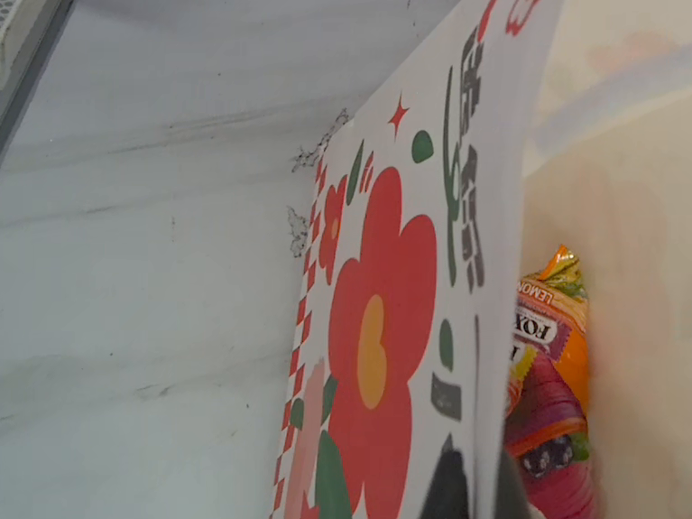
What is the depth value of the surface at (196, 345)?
about 375 millimetres
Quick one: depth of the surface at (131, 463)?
about 370 millimetres
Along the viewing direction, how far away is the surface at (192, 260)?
about 382 millimetres
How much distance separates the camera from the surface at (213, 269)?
about 379 millimetres
